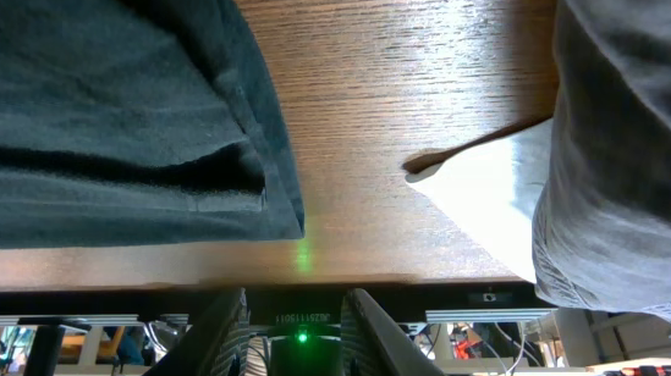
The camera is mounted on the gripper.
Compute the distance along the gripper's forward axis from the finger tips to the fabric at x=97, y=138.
The fabric at x=97, y=138: 4.4 cm.
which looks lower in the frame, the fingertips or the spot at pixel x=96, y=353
The spot at pixel x=96, y=353 is lower in the frame.
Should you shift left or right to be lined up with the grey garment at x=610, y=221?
Confirmed: right.
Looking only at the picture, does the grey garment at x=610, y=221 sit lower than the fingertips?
No.
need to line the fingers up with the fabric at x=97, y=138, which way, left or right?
The answer is left.
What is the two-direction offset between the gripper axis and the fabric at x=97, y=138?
It's 6.2 cm to the left and 2.7 cm up in the gripper's frame.
